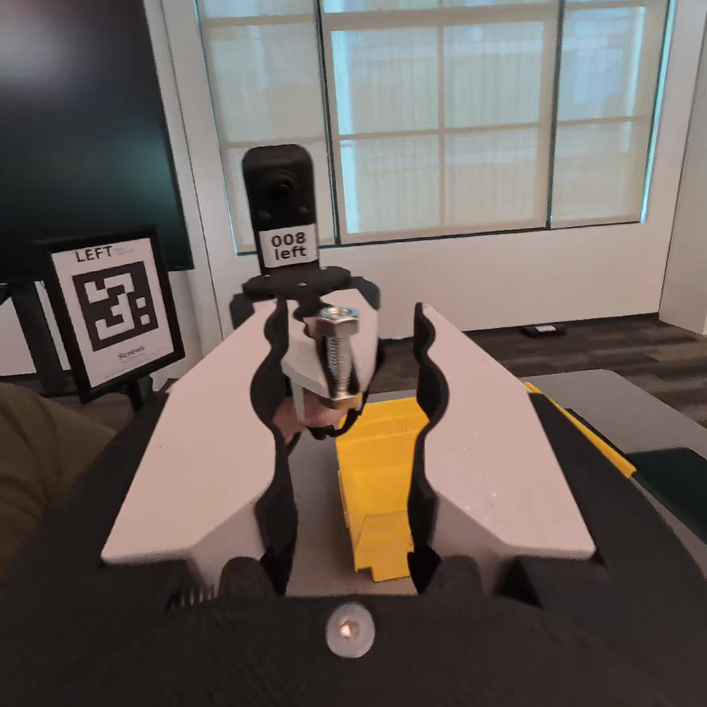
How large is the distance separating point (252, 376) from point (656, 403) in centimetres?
84.8

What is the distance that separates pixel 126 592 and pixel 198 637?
0.049ft

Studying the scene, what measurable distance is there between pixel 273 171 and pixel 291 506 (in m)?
0.23

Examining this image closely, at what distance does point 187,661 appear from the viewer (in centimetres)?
4.9

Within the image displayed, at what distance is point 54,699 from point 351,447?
56.5 cm

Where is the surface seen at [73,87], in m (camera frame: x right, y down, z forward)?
(-0.822, -0.784, 1.210)

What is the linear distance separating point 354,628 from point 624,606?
0.117ft

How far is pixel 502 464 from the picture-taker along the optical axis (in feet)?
0.25

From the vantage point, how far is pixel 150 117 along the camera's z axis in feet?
4.14

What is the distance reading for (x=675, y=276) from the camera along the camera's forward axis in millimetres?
3068

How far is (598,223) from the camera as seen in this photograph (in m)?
3.08

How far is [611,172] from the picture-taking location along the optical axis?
294.6 cm

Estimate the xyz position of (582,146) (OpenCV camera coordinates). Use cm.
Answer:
(160.3, -145.7, 287.8)

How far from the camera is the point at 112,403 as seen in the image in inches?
97.90

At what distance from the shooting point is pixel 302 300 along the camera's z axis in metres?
0.27

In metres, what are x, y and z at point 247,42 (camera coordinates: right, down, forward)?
(-0.651, -1.916, 2.511)

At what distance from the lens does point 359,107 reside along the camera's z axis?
269.6cm

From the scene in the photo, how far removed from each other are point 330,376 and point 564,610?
0.13 metres
